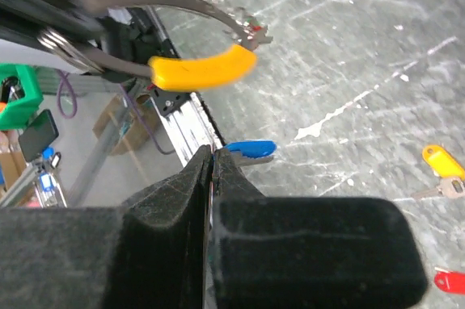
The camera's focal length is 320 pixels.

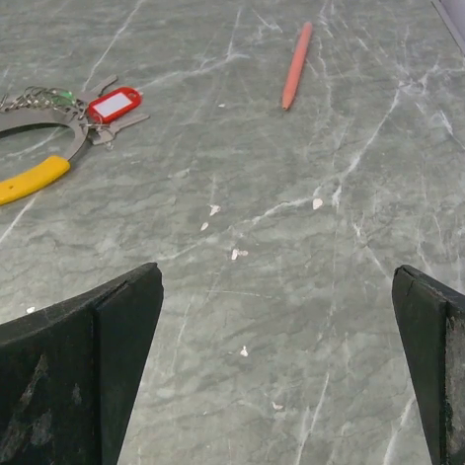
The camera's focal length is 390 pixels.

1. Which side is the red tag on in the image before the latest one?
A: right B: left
A
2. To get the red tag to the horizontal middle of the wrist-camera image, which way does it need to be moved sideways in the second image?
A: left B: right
B
